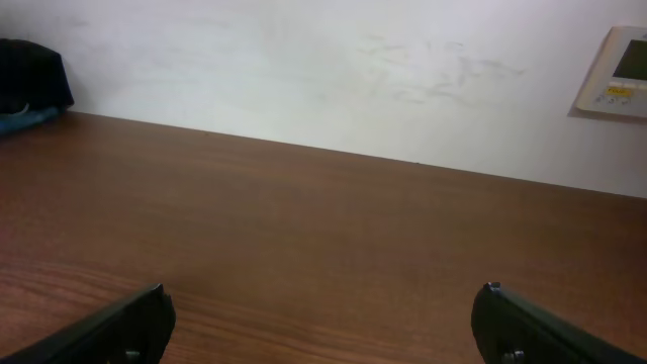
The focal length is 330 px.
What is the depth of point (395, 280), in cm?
34.8
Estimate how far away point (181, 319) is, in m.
0.279
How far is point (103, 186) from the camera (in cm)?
44.1
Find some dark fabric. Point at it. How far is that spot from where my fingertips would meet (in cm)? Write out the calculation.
Where the fingertips would meet: pixel (319, 301), depth ≈ 9.5 cm
Dark fabric: pixel (34, 87), depth ≈ 60.3 cm
Forward = object depth − fingertip depth = 60.3 − 9.5 = 50.8 cm
Right of the fingertips ≈ -53.0 cm
Down from the fingertips ≈ -20.8 cm
Total distance = √(forward² + right² + down²) = √(50.8² + (-53.0)² + (-20.8)²) = 76.3 cm
